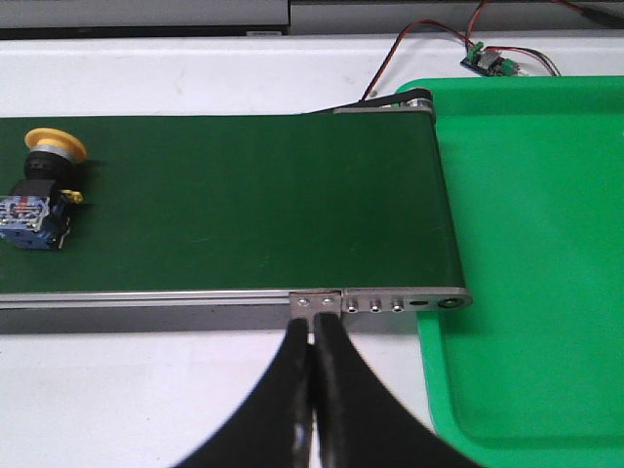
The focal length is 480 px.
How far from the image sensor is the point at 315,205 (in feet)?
1.091

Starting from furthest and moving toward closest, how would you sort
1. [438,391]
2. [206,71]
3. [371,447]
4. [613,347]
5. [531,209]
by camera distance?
[206,71] > [531,209] > [613,347] > [438,391] > [371,447]

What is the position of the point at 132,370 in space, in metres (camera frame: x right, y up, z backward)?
(-0.125, -0.105, -0.343)

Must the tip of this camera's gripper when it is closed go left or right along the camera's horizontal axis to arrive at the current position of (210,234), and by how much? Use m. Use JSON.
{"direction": "left", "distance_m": 0.069}

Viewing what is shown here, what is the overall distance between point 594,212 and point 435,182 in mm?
162

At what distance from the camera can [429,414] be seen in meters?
0.322

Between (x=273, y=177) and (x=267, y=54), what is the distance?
22.8 centimetres

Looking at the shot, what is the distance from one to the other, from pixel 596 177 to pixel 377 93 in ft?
0.696

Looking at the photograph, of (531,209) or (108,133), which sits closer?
(108,133)

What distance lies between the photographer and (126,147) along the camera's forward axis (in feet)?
1.183

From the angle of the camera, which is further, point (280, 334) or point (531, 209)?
point (531, 209)

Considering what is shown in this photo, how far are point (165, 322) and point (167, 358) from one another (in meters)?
0.028

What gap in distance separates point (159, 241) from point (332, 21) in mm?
337

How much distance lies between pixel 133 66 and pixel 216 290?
32.0 centimetres

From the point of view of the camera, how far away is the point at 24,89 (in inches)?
19.39

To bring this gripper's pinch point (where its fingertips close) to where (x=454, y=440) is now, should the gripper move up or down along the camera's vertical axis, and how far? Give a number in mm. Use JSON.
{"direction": "down", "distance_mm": 98}

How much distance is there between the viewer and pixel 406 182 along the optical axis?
340mm

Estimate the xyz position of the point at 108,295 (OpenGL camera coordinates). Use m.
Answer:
(-0.124, -0.045, -0.300)

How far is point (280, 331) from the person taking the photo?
0.359m

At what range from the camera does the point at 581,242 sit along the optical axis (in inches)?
15.26

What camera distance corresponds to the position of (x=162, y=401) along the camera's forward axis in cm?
33.2

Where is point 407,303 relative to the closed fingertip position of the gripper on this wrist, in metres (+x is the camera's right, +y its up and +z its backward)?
(0.059, -0.019, -0.187)

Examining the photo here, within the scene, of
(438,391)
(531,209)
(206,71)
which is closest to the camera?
(438,391)

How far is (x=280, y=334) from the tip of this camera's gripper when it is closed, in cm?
24.7

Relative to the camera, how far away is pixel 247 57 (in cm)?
51.6

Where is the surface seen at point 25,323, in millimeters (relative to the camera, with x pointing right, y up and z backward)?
(-212, -75, -363)

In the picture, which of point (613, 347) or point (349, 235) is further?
point (613, 347)
